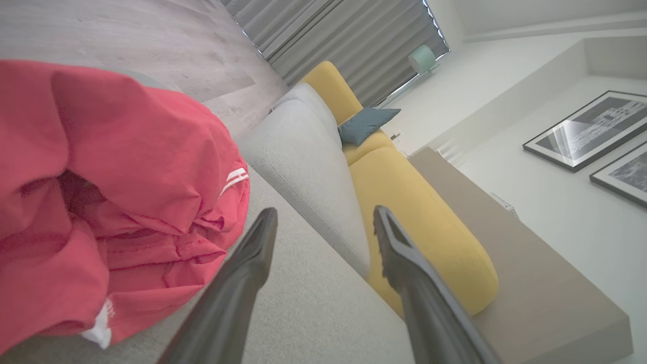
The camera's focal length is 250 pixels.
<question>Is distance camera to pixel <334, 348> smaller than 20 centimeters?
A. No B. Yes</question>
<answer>A</answer>
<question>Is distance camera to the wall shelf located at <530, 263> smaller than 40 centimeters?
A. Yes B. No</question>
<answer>B</answer>
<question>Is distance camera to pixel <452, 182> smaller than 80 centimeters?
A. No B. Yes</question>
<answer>A</answer>
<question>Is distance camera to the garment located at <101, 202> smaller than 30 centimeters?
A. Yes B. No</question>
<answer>A</answer>
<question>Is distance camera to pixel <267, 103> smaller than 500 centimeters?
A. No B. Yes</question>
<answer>B</answer>
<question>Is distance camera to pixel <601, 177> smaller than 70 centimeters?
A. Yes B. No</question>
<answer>B</answer>
